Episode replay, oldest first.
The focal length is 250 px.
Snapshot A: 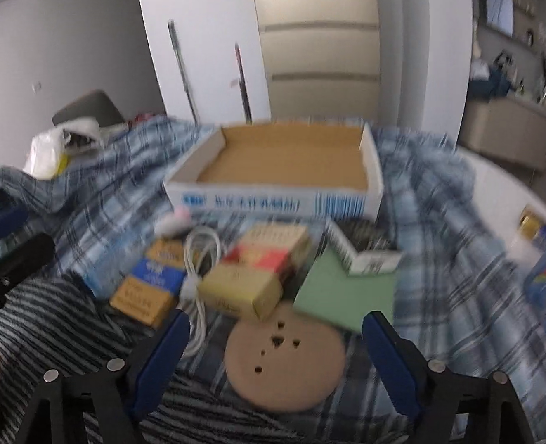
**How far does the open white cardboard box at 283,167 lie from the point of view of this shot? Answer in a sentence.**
Looking through the camera, the open white cardboard box at 283,167 is about 35 centimeters away.

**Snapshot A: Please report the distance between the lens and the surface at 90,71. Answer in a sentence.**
The surface at 90,71 is at a depth of 194 centimeters.

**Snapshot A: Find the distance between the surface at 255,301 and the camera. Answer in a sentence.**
The depth of the surface at 255,301 is 16 centimeters.

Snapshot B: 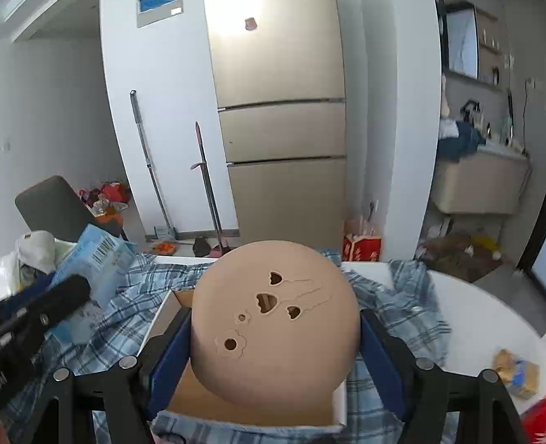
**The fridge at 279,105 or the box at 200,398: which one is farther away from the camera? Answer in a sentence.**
Of the fridge at 279,105 and the box at 200,398, the one with the larger depth is the fridge.

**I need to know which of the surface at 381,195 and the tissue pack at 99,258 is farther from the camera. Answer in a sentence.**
Seen from the camera, of the surface at 381,195 and the tissue pack at 99,258 the further one is the surface at 381,195.

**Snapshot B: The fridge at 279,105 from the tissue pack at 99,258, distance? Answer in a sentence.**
From the fridge at 279,105 to the tissue pack at 99,258 it is 96 centimeters.

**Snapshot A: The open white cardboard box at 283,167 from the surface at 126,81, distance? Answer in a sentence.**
The direct distance between the open white cardboard box at 283,167 and the surface at 126,81 works out to 336 centimeters.

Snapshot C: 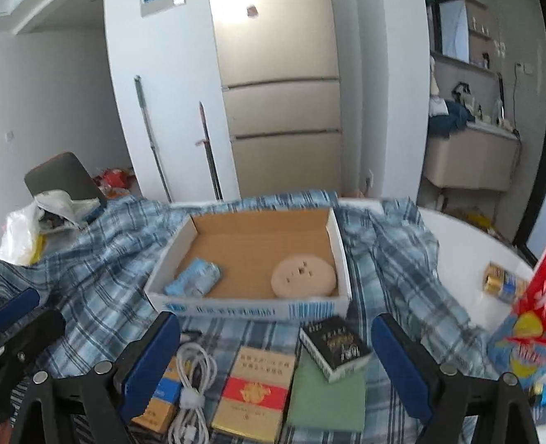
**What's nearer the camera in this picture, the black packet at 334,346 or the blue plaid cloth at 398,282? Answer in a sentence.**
Looking at the black packet at 334,346 and the blue plaid cloth at 398,282, the camera sits closer to the black packet.

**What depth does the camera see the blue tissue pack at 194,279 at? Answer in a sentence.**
By my estimate, the blue tissue pack at 194,279 is 31 centimeters from the camera.

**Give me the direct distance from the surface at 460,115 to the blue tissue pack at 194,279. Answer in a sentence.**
The distance from the surface at 460,115 to the blue tissue pack at 194,279 is 143 centimeters.

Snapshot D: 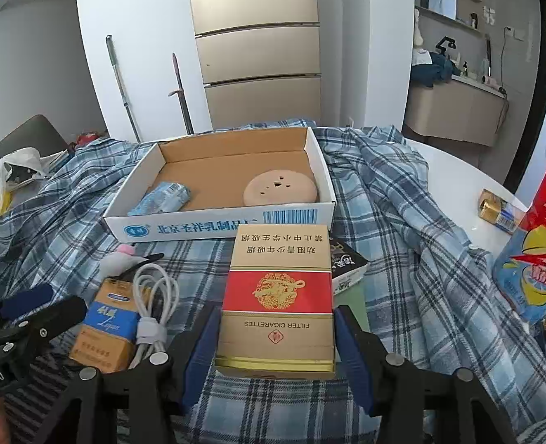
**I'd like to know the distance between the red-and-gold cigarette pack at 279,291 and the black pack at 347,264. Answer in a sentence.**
As the crow flies, the red-and-gold cigarette pack at 279,291 to the black pack at 347,264 is 8 centimeters.

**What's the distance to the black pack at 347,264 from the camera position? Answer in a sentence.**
The distance between the lens and the black pack at 347,264 is 19 centimeters.

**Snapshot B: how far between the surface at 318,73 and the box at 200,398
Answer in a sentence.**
The surface at 318,73 and the box at 200,398 are 105 centimeters apart.

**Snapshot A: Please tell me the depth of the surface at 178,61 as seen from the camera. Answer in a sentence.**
By my estimate, the surface at 178,61 is 144 centimeters from the camera.

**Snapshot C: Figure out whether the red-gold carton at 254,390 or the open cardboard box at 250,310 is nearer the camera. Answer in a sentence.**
Measured from the camera, the closer of the open cardboard box at 250,310 and the red-gold carton at 254,390 is the red-gold carton.

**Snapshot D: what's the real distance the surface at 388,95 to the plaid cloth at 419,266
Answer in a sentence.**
The distance separating the surface at 388,95 and the plaid cloth at 419,266 is roughly 125 centimeters.

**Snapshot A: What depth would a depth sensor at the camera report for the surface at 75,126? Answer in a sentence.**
The surface at 75,126 is at a depth of 44 centimeters.

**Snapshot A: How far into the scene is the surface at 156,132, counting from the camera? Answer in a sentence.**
Relative to the camera, the surface at 156,132 sits at a depth of 49 centimeters.

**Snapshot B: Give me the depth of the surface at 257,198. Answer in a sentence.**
The surface at 257,198 has a depth from the camera of 116 centimeters.

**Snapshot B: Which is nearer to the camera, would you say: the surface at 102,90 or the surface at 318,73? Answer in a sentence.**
For the surface at 102,90 versus the surface at 318,73, closer to the camera is the surface at 318,73.

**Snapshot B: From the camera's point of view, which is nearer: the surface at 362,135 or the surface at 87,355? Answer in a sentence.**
Of the surface at 362,135 and the surface at 87,355, the one in front from the camera's view is the surface at 87,355.

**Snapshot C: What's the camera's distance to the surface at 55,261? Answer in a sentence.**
The depth of the surface at 55,261 is 33 centimeters.

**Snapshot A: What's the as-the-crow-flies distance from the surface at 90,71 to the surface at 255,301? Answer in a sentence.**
Measured point to point, the surface at 90,71 and the surface at 255,301 are 328 centimeters apart.

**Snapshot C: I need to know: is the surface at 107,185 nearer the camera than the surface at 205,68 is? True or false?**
false

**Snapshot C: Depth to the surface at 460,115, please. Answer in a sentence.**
The surface at 460,115 is at a depth of 98 centimeters.

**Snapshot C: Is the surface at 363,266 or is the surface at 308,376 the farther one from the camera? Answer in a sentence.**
Comparing the surface at 308,376 and the surface at 363,266, the more distant object is the surface at 363,266.

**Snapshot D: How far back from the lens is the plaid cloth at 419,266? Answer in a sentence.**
The plaid cloth at 419,266 appears at a camera distance of 19 centimeters.

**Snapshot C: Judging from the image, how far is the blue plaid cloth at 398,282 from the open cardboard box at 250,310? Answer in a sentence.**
Going straight from the blue plaid cloth at 398,282 to the open cardboard box at 250,310 covers 17 centimeters.

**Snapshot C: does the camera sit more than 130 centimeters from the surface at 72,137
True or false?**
true

